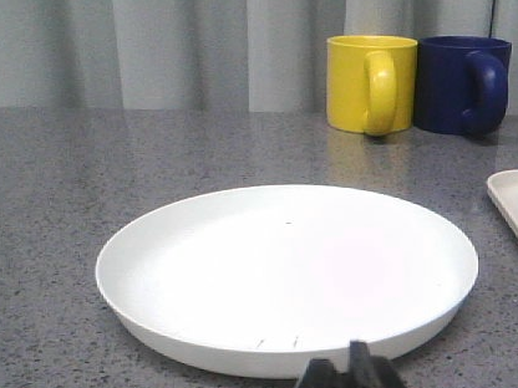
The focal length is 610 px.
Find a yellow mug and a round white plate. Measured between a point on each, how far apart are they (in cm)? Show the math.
Yellow mug: at (370, 69), depth ~ 53.7 cm
Round white plate: at (259, 280), depth ~ 31.7 cm
Difference across the image ~ 19.0 cm
Depth difference = 53.7 - 31.7 = 22.0 cm
Distance = sqrt(difference across the image**2 + depth difference**2) = sqrt(19.0**2 + 22.0**2) = 29.1 cm
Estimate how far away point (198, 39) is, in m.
0.652
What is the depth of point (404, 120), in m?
0.596
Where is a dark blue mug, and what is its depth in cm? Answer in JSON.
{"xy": [461, 72], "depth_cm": 55.8}
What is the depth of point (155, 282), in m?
0.308
